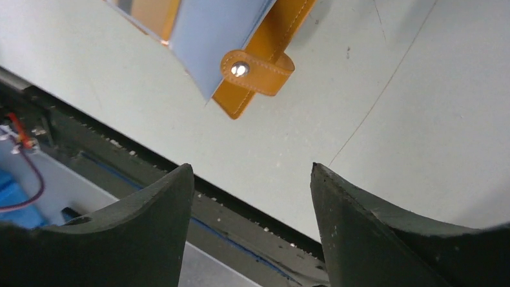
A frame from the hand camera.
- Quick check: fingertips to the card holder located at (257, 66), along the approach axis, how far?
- Looks like 0.042 m.
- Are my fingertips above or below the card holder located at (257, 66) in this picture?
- The fingertips appear below the card holder located at (257, 66) in the picture.
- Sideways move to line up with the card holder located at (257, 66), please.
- 0.003 m right to line up with the card holder located at (257, 66).
